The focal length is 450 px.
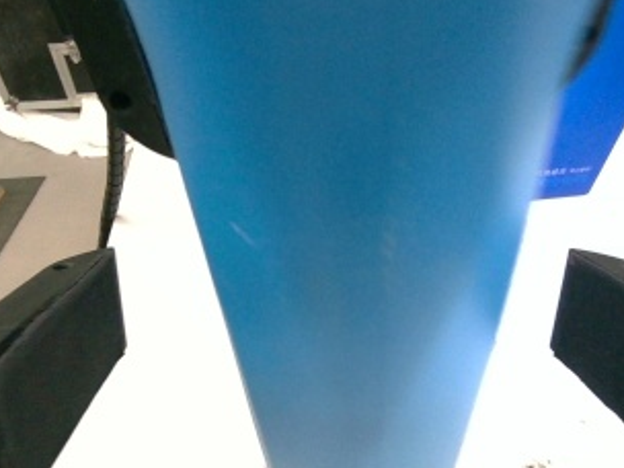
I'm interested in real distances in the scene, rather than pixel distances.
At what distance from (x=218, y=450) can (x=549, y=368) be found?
18.2 cm

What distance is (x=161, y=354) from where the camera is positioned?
0.26m

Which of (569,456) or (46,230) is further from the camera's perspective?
(46,230)

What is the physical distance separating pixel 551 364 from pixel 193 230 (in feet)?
0.82

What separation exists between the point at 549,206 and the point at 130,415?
33.4 centimetres

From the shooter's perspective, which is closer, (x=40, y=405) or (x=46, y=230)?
(x=40, y=405)

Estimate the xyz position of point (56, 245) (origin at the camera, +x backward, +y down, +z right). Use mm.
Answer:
(-1300, 34, -765)

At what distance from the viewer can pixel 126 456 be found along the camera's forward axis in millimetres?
211

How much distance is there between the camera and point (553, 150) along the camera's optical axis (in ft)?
1.11

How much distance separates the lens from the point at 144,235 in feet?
1.10

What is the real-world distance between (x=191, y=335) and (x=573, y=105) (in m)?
0.30

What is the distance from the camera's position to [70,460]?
209 mm

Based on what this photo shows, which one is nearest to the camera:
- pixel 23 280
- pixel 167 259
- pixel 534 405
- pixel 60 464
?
pixel 60 464

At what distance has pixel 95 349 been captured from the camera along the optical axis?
80 millimetres

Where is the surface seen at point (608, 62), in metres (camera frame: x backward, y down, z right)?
(-0.295, -0.111, 0.192)

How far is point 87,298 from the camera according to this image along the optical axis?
7.7 centimetres

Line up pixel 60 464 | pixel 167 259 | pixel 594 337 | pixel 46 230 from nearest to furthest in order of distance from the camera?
pixel 594 337, pixel 60 464, pixel 167 259, pixel 46 230

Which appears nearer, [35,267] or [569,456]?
[569,456]

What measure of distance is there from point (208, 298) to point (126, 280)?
0.06 m

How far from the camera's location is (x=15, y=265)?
48.58 inches

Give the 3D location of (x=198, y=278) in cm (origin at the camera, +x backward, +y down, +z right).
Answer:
(-30.0, 3.0, -7.8)

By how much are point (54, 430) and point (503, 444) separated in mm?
213

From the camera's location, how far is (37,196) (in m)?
1.49
